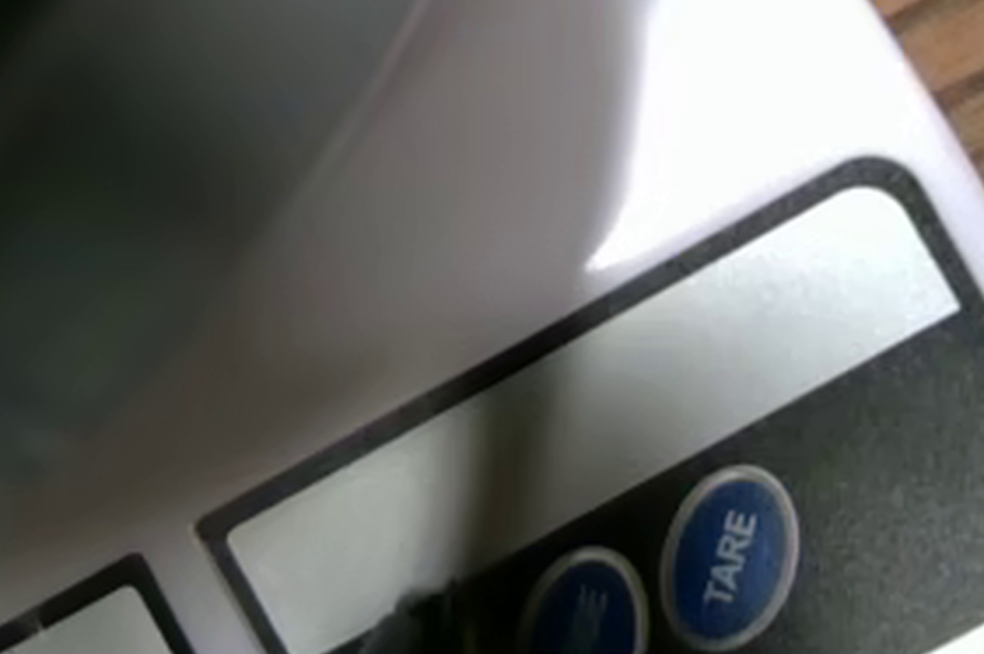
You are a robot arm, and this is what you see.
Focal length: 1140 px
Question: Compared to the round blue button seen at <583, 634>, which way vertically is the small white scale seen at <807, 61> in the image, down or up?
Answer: up

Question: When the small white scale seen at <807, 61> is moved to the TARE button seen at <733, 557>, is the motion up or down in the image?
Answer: down

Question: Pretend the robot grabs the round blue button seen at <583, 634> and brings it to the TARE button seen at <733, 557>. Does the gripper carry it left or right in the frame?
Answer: right

